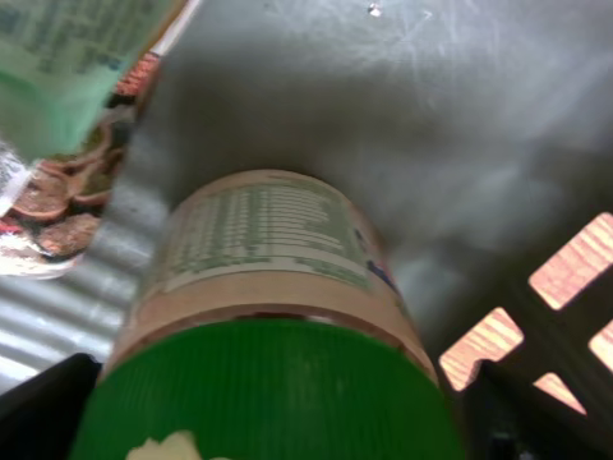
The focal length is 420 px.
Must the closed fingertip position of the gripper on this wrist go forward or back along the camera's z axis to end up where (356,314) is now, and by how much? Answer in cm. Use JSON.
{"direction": "back", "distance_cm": 2.7}

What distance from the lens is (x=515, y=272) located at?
0.12 m

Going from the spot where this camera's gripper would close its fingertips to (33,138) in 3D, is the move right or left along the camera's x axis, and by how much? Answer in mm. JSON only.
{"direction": "left", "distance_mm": 35}

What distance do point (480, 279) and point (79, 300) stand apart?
13.0cm

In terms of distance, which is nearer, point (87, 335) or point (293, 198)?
point (293, 198)

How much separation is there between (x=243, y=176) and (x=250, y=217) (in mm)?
25

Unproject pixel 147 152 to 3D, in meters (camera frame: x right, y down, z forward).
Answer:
(-0.044, -0.021, 0.111)

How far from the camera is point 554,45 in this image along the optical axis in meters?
0.11

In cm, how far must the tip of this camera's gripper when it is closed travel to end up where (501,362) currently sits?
6.4

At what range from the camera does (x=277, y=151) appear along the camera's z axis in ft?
0.38

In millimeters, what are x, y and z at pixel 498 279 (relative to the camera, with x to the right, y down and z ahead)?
(57, 15, 127)

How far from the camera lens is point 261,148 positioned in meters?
0.11

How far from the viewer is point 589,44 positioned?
0.348ft

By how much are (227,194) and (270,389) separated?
5.8cm

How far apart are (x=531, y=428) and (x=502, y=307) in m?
0.05

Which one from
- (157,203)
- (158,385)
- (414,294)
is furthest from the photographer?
(414,294)

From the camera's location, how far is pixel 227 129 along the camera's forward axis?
0.11 metres

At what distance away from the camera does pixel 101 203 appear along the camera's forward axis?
0.360 ft

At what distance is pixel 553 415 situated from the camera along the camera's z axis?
2.71 inches

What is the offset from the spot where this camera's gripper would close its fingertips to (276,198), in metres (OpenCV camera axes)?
(0.000, -0.041, 0.002)

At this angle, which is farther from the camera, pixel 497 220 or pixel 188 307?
pixel 497 220

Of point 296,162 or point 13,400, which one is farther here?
point 296,162

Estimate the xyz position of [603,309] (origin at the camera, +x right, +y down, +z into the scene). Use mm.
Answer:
(69, 19, 101)

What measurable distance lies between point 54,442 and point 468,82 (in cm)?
12.4

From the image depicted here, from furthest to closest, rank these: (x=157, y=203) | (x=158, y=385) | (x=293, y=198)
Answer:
(x=157, y=203), (x=293, y=198), (x=158, y=385)

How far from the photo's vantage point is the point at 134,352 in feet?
0.22

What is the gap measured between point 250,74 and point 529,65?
0.07 meters
